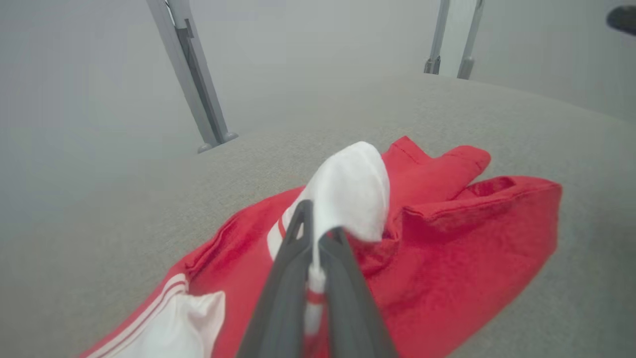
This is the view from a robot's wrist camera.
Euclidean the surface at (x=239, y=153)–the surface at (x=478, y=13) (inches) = 44.9
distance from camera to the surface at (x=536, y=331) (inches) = 6.1
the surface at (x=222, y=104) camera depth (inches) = 23.7
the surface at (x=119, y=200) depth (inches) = 10.6
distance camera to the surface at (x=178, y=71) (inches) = 20.0
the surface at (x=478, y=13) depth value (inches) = 35.9
